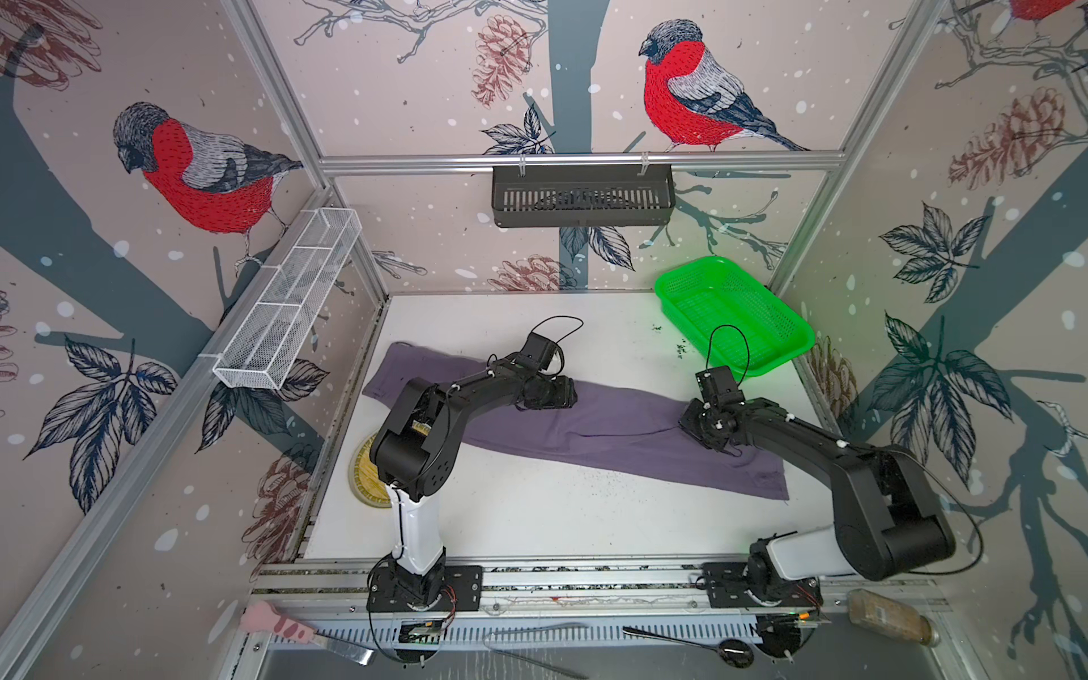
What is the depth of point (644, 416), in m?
0.96
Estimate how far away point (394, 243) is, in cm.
117.1
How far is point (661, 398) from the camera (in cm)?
101.0
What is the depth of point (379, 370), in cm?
104.2
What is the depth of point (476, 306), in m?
1.24
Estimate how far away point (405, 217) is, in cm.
111.0
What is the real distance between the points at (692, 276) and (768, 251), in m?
0.23
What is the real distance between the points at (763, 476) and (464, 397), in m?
0.68
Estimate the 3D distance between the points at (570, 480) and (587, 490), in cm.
4.2
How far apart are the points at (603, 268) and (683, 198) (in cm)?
30.3
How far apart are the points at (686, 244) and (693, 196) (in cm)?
15.7
